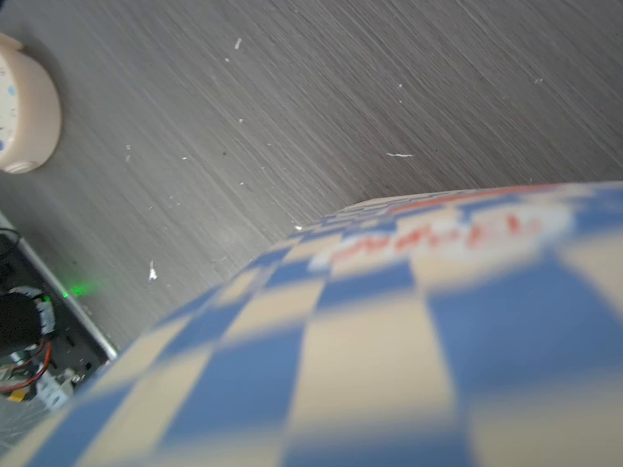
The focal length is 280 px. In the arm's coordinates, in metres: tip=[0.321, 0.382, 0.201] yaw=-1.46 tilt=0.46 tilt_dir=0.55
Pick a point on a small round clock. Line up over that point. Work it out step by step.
Small round clock: at (8, 99)
Where the gripper would land: (372, 276)
Error right in the image ≈ -0.367 m
Error up in the image ≈ 0.167 m
Image right, in the arm's axes = (cos(yaw), sin(yaw)) = (cos(-1.46), sin(-1.46)) = (0.111, -0.994)
Image up, in the arm's axes = (-sin(yaw), cos(yaw)) = (0.994, 0.111)
Move = error right × image right + error up × image up = -0.367 × (0.111, -0.994) + 0.167 × (0.994, 0.111) = (0.125, 0.383) m
Target = tip + move = (0.321, 0.382) + (0.125, 0.383) = (0.446, 0.765) m
Length of the move = √(0.125² + 0.383²) = 0.403 m
Already lined up (within 0.02 m)? 0.403 ≥ 0.02, so no
